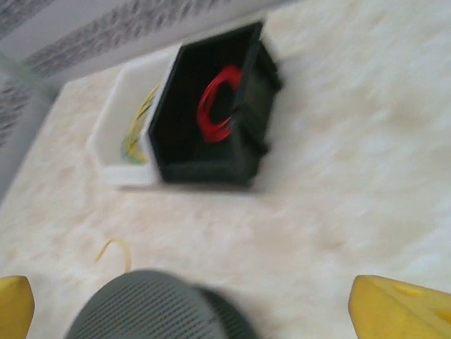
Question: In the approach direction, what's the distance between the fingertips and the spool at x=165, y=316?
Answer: 11.3 cm

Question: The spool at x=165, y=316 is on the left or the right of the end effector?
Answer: left

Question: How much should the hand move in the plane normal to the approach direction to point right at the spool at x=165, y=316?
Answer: 1.9 cm left; 14.5 cm down

